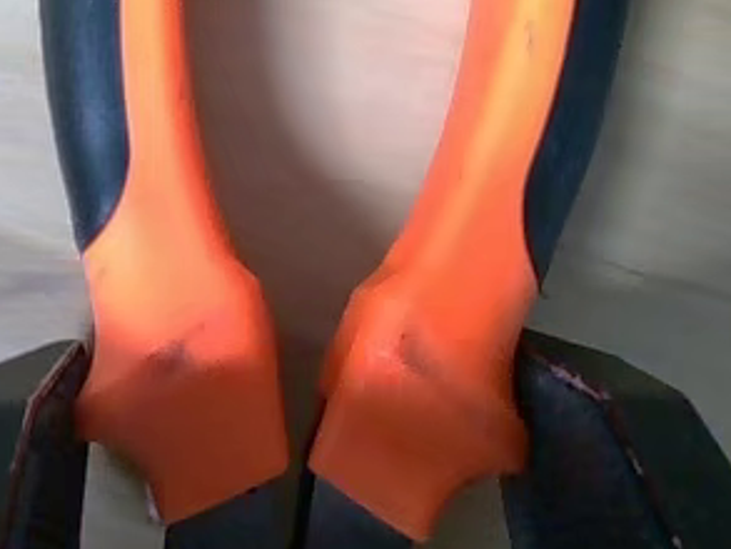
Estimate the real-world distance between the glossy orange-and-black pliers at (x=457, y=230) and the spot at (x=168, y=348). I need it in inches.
1.1 inches
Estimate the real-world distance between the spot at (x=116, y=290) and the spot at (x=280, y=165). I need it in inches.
1.0 inches
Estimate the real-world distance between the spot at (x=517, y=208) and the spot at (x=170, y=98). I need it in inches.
1.3 inches
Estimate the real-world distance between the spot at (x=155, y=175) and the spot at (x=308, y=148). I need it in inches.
0.9 inches
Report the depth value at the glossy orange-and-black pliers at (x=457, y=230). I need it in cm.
8.8 centimeters
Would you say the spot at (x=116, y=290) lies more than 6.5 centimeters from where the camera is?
Yes
